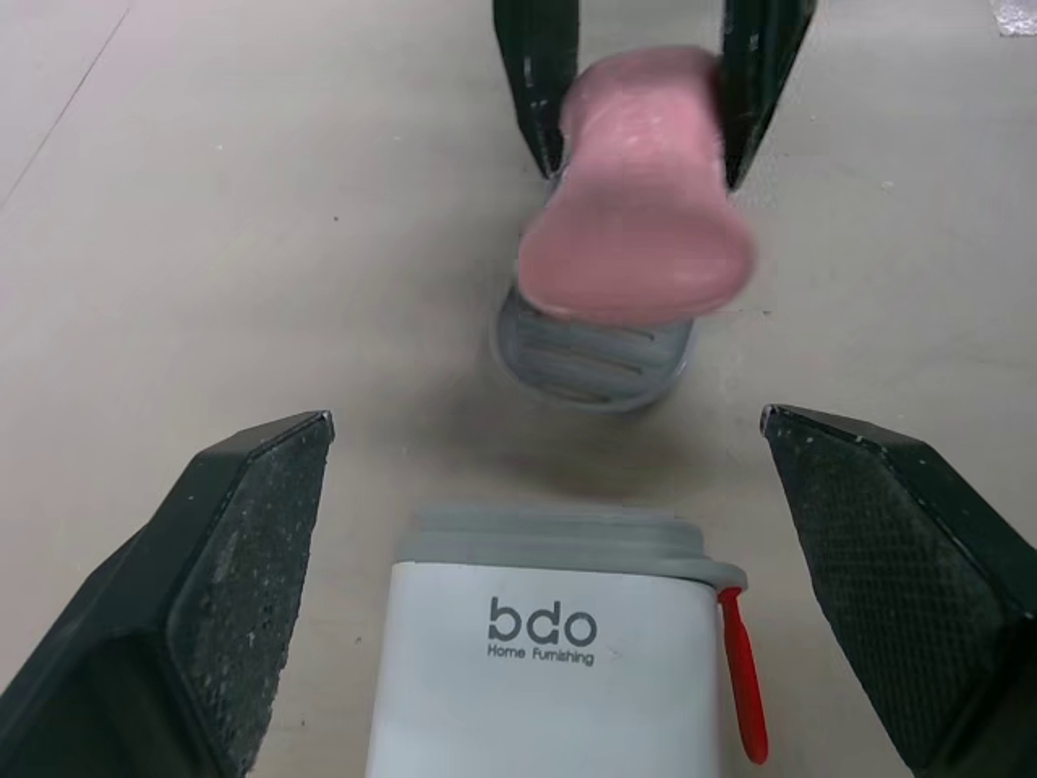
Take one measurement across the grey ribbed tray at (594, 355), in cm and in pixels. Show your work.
Real span ~ 5.3 cm
Edges: (495, 333), (678, 374)
Apparent span = sqrt((678 - 495)**2 + (374 - 333)**2) = 188 px
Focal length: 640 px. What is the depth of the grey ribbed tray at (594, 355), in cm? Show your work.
Depth = focal length * real span / apparent span = 640 * 5.3 / 188 = 18.0 cm
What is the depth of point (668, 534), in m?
0.12
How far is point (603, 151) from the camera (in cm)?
12.4
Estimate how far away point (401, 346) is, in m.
0.19
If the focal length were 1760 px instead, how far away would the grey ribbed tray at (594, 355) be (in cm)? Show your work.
Depth = focal length * real span / apparent span = 1760 * 5.3 / 188 = 49.6 cm
